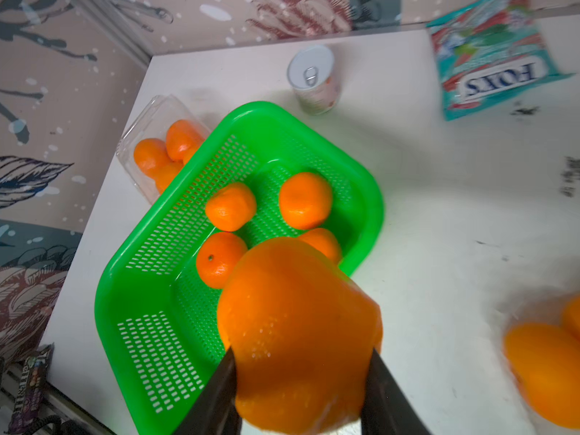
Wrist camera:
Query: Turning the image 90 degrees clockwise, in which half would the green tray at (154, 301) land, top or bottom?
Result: top
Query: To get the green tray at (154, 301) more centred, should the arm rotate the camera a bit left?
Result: yes
